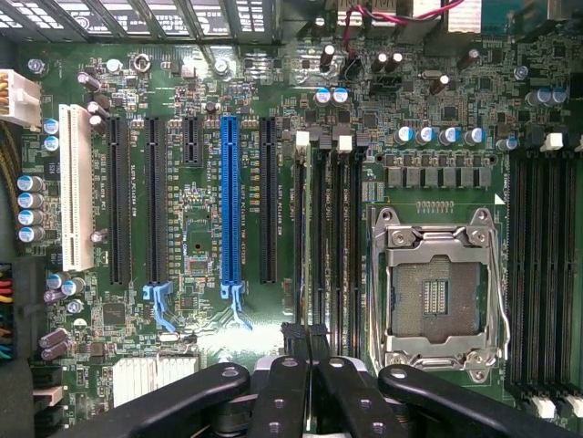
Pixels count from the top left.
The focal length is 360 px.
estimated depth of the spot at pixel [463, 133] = 206 mm
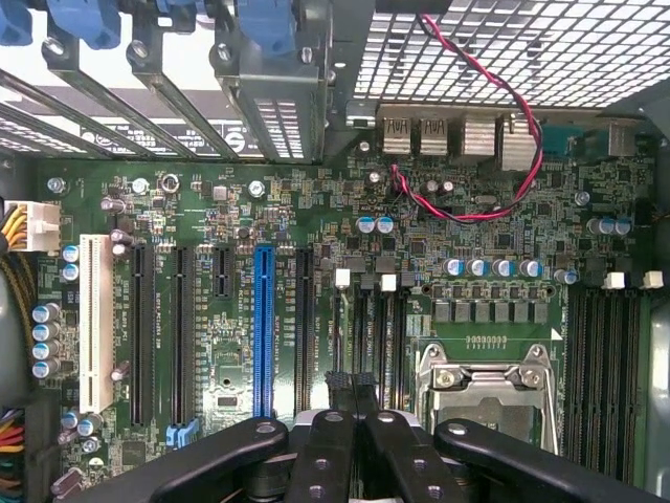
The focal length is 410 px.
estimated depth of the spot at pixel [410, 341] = 217 mm
